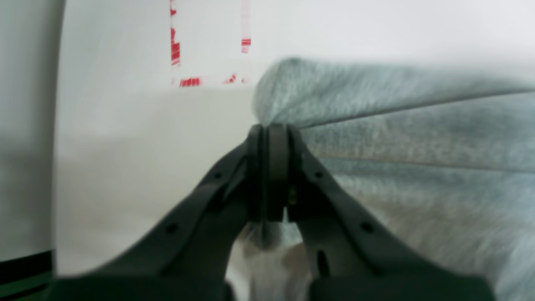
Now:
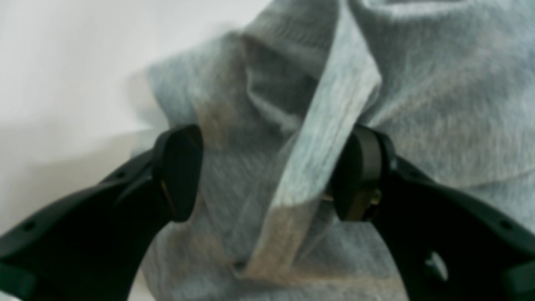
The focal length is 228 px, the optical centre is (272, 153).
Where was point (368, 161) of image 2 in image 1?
moved
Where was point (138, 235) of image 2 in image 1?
on the gripper
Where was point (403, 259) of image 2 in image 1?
on the gripper
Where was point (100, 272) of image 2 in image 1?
on the gripper
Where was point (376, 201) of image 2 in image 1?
on the gripper
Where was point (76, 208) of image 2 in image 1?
on the gripper
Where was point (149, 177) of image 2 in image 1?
on the gripper
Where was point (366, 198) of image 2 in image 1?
on the gripper
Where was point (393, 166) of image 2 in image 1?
on the gripper
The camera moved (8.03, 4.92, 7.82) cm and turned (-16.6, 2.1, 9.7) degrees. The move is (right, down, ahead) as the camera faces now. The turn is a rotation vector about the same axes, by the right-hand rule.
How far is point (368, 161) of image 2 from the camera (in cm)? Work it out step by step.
In image 1: it moved, so can't triangulate
Depth by eye ≈ 7.1 cm
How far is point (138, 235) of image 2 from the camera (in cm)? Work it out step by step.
In image 1: it moves with the camera, so can't triangulate
Depth by eye ≈ 7.2 cm
